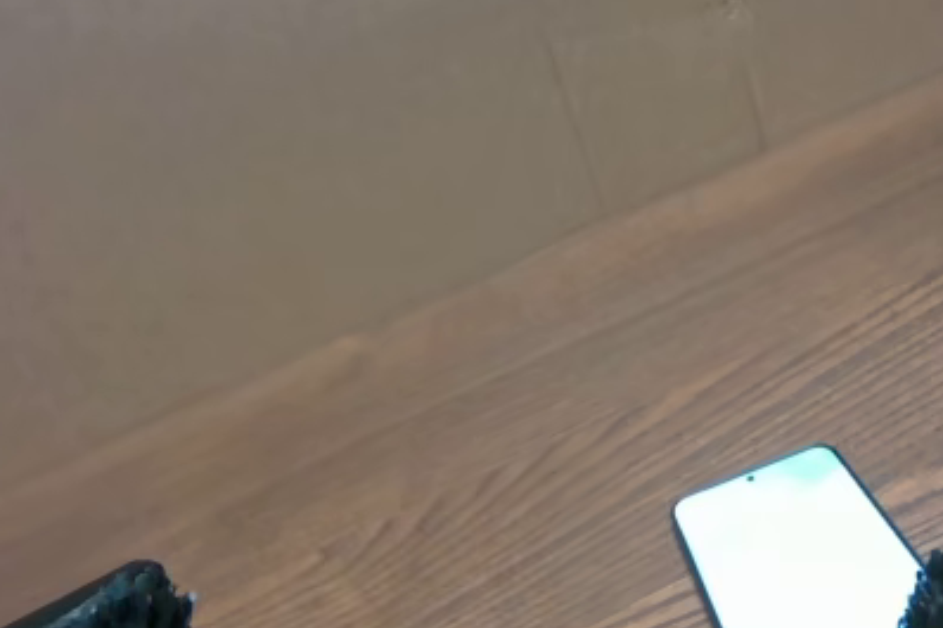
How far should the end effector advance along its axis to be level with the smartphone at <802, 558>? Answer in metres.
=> 0.156
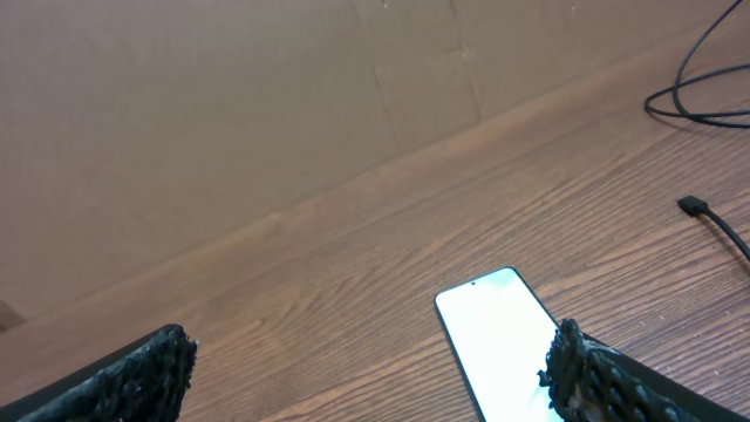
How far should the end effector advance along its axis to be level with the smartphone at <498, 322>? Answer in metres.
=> 0.156
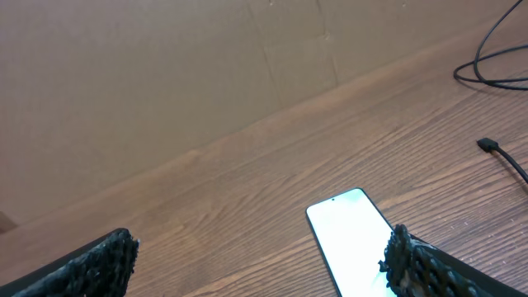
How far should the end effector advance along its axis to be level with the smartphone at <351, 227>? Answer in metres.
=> 0.156
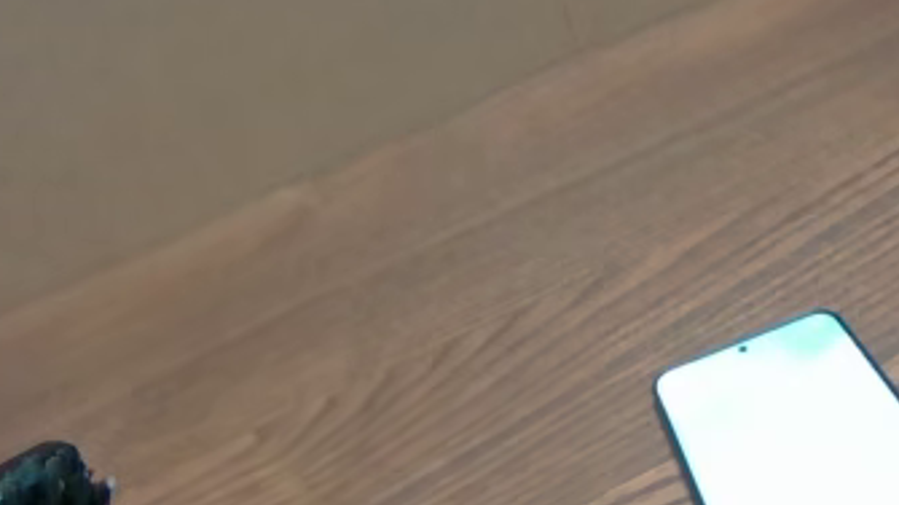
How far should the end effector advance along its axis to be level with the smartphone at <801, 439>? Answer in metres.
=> 0.156
